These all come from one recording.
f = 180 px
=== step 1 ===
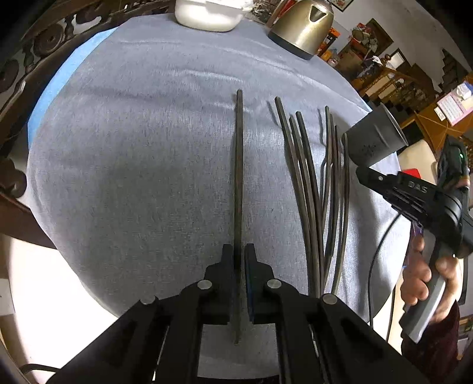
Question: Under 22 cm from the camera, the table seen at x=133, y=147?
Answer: yes

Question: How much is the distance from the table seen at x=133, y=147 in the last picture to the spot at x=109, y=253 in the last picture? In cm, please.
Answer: roughly 8.4 cm

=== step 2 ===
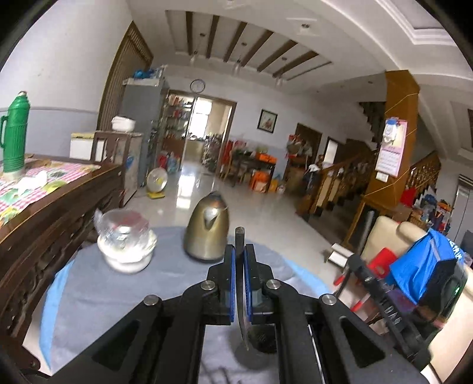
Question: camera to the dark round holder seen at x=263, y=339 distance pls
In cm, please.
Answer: roughly 28.5 cm

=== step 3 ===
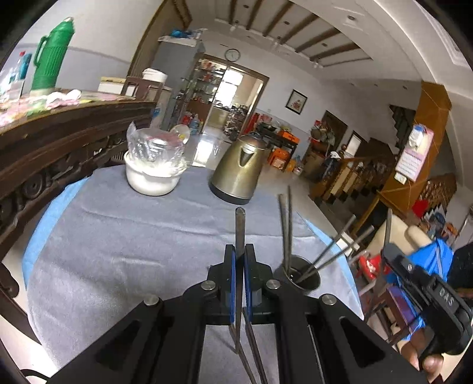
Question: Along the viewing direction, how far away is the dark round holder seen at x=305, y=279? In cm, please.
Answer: roughly 29.2 cm

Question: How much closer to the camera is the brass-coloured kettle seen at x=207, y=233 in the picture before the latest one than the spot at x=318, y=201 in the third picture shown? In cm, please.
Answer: 248.1 cm

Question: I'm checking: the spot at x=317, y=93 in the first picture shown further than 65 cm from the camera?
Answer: no

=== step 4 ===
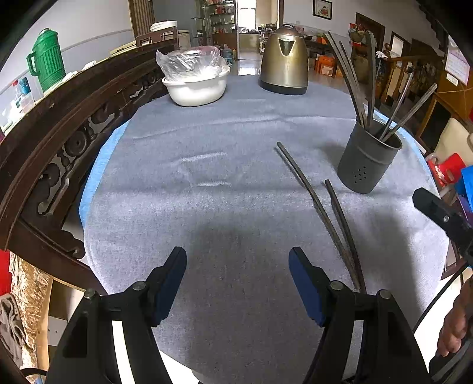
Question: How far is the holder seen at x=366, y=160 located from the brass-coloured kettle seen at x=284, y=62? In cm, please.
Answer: roughly 38.5 cm

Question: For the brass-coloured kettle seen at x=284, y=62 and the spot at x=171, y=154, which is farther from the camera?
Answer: the brass-coloured kettle seen at x=284, y=62

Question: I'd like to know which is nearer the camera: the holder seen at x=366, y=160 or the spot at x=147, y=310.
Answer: the spot at x=147, y=310

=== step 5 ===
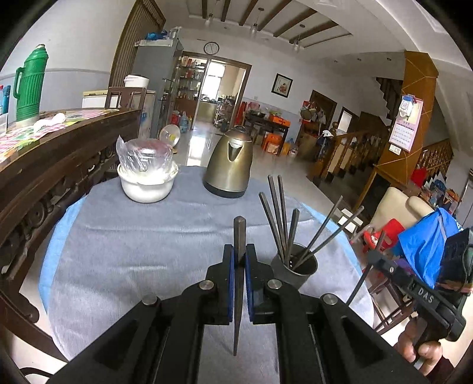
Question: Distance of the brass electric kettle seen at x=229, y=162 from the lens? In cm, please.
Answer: roughly 55.0 cm

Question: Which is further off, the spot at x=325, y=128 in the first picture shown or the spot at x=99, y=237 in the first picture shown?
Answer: the spot at x=325, y=128 in the first picture shown

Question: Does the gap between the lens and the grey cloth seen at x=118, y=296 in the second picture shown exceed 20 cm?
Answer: yes

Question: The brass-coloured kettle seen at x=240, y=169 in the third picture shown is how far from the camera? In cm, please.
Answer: roughly 54.2 cm

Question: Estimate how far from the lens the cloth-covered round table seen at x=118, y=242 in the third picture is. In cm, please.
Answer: roughly 28.5 cm

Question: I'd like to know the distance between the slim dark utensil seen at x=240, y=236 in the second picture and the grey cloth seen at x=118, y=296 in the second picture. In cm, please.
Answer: roughly 42.9 cm

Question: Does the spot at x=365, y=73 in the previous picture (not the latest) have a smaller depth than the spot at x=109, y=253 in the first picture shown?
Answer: no

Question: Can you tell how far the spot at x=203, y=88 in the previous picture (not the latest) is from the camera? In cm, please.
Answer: roughly 36.6 cm

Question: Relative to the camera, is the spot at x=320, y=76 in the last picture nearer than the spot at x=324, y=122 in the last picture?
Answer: yes

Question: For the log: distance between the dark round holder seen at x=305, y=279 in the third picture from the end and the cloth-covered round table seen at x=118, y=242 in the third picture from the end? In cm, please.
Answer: roughly 35.1 cm

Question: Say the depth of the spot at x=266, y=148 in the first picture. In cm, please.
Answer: roughly 17.7 cm

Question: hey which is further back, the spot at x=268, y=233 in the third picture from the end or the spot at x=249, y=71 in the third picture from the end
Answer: the spot at x=249, y=71 in the third picture from the end

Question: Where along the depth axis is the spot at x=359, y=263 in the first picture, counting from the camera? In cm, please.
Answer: roughly 18.3 cm

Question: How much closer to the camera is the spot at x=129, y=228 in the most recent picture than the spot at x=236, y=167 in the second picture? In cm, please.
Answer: 398.1 cm

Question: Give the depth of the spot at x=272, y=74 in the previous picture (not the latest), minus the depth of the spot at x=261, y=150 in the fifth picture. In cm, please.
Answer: -362.2 cm

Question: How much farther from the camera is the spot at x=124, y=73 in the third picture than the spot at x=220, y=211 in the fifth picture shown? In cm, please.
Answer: 96.6 cm

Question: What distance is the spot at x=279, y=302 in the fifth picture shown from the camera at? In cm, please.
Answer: roughly 8.0 cm

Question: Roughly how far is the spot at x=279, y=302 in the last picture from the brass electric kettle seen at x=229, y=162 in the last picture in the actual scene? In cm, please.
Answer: roughly 50.3 cm

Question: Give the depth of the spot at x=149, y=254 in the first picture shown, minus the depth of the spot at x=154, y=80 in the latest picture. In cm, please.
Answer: -191.2 cm

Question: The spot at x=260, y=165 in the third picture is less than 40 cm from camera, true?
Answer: no

